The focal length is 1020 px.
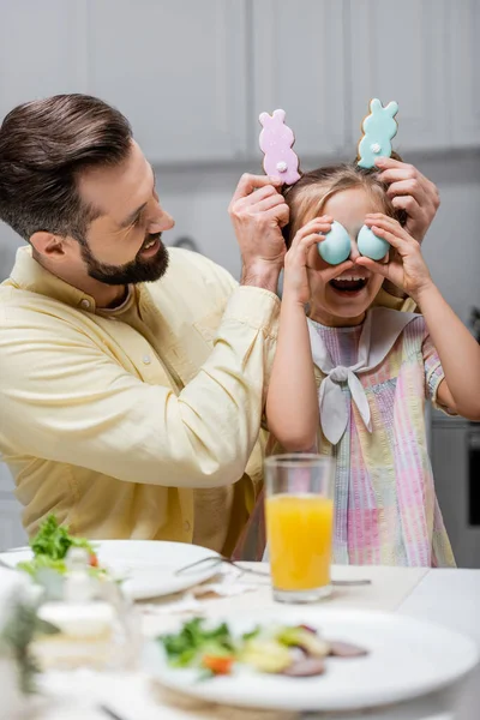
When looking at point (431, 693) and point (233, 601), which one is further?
point (233, 601)

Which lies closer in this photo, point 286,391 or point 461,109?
point 286,391

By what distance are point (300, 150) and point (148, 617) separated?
97.5 inches

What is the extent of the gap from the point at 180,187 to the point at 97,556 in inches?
92.5

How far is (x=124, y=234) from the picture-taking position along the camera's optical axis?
157 centimetres

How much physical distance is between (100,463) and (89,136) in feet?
1.57

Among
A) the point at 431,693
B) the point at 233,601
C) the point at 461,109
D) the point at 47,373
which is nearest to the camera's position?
the point at 431,693

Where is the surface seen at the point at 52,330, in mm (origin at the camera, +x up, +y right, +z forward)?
(44, -279, 1507)

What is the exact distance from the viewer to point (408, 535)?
150cm

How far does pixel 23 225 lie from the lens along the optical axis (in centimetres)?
160

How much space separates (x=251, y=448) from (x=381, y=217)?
386 mm

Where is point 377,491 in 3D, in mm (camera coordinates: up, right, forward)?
(-202, 211, 1560)

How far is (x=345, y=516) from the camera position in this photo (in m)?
1.54

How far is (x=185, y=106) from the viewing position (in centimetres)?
339

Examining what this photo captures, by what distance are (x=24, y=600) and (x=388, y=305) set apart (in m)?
1.12

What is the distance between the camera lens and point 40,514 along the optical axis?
63.7 inches

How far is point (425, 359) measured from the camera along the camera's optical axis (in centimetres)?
161

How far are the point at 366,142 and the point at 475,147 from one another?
165 cm

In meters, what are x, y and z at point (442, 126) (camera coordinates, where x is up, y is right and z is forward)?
(0.72, 0.62, 3.13)

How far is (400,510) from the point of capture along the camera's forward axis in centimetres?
153

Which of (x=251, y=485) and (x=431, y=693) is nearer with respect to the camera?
(x=431, y=693)

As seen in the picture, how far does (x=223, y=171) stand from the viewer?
11.0 feet

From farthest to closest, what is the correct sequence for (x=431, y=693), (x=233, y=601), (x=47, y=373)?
(x=47, y=373) > (x=233, y=601) > (x=431, y=693)
